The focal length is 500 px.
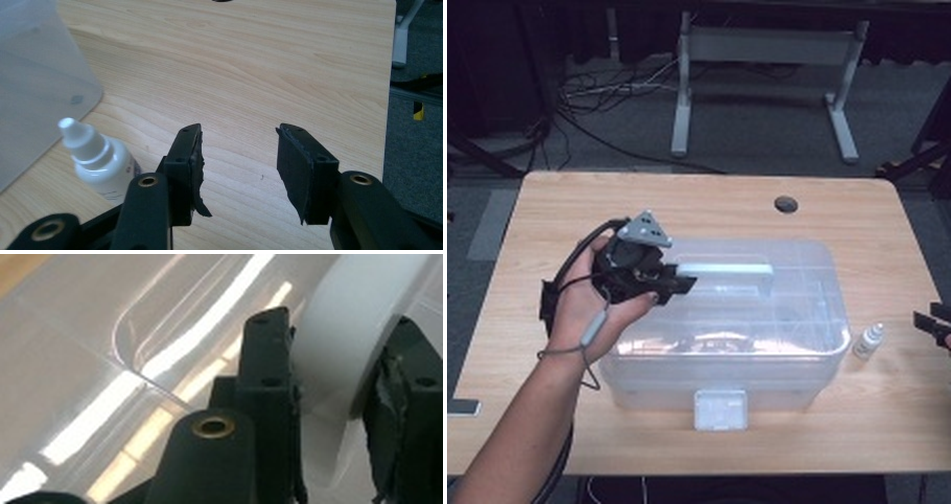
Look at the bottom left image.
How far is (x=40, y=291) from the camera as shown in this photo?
1.199 feet

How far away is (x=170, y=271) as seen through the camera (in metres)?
0.369

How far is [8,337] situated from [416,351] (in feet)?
1.024

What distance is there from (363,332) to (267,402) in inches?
1.05

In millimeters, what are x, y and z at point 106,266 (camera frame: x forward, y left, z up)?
(374, 82, 82)

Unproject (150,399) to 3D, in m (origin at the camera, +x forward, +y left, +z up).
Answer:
(0.318, 0.043, -0.012)

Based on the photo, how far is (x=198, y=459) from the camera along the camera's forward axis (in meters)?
0.072

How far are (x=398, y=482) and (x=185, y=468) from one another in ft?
0.133

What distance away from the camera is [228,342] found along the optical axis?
33.5 cm

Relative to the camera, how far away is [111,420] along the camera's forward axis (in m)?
0.314

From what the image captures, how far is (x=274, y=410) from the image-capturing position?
3.38 inches

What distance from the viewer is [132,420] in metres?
0.313

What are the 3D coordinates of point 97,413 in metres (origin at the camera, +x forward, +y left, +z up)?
(0.317, 0.074, -0.021)

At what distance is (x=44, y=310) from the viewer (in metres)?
0.358

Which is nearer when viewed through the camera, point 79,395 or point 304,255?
point 79,395

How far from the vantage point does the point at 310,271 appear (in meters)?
0.361

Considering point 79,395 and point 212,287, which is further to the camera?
point 212,287

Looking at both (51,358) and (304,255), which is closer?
(51,358)

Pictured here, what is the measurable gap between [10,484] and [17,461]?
1.3cm

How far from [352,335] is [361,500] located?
206mm

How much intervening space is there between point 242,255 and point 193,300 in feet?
0.179
